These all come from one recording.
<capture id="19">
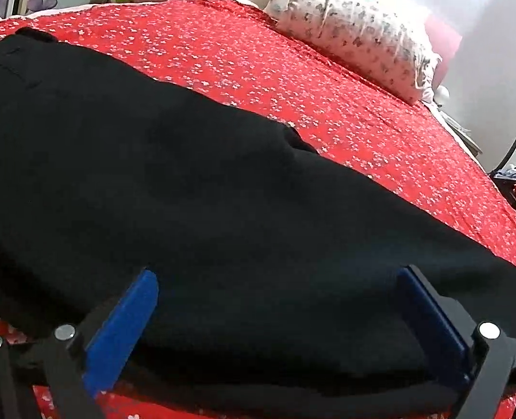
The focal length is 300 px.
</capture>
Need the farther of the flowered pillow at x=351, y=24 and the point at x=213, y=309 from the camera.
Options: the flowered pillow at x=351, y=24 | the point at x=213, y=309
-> the flowered pillow at x=351, y=24
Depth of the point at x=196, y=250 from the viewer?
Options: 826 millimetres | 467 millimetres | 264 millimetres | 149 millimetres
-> 149 millimetres
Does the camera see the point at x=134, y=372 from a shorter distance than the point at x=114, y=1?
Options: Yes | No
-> Yes
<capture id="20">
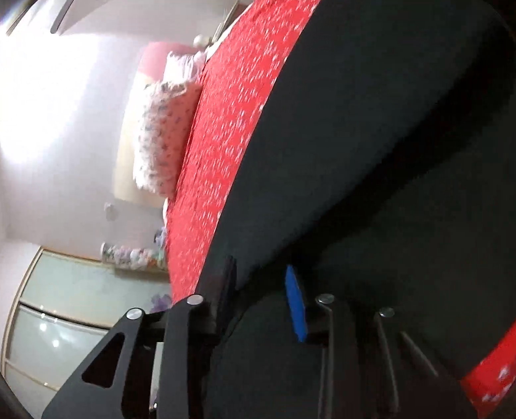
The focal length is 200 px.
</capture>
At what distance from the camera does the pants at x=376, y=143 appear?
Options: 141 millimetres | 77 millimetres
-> 77 millimetres
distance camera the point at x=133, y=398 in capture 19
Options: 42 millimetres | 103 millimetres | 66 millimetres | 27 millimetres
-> 103 millimetres
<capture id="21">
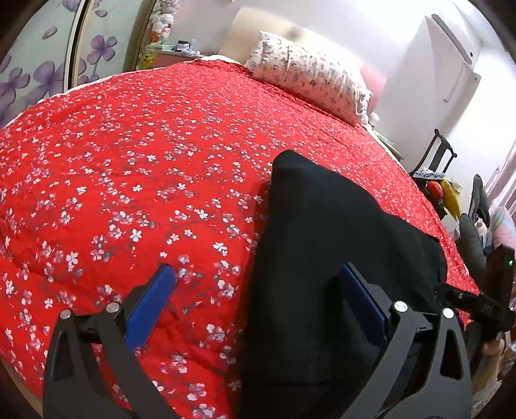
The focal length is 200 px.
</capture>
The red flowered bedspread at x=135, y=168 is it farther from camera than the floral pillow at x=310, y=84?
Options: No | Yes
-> No
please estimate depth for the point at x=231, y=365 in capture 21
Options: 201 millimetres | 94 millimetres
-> 94 millimetres
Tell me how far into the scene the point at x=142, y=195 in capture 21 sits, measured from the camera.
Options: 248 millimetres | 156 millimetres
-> 156 millimetres
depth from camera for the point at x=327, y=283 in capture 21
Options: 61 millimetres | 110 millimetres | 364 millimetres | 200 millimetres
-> 110 millimetres
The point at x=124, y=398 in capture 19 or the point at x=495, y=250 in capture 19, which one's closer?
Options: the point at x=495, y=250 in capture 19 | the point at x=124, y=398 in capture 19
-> the point at x=124, y=398 in capture 19
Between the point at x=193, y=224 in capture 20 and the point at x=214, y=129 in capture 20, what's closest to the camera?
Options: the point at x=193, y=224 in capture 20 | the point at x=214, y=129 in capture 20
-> the point at x=214, y=129 in capture 20
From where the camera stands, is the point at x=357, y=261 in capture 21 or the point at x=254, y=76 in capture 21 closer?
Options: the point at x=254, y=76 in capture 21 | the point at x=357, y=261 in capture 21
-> the point at x=357, y=261 in capture 21
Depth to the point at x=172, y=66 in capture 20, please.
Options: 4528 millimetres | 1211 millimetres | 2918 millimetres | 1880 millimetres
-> 1211 millimetres
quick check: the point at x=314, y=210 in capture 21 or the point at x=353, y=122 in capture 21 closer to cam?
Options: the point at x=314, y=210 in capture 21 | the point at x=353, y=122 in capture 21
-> the point at x=314, y=210 in capture 21
